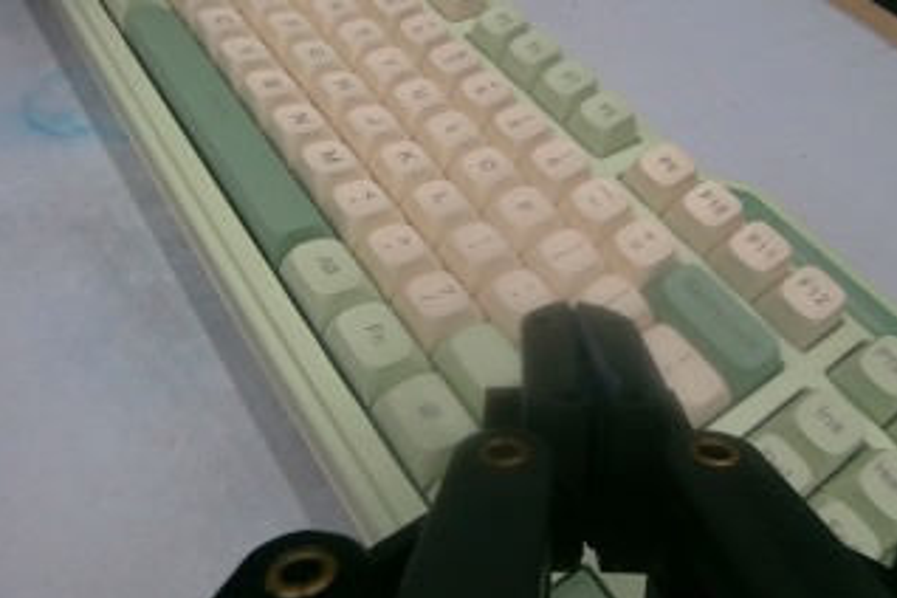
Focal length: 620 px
If I drag the green space bar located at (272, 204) straight away from the sage-green Backspace key located at (712, 320), which way does it move in the image, right or left?
Left
A scan reads the image's pixels row by row starting from the top. Which does it reach first, the sage-green Backspace key located at (712, 320) or the green space bar?
The green space bar
If you stood behind the lens, would the green space bar be on your right compared to the sage-green Backspace key located at (712, 320)?
No
If the photo is revealed on screen with an upward wipe, which of the sage-green Backspace key located at (712, 320) or the green space bar shows up first?
The sage-green Backspace key
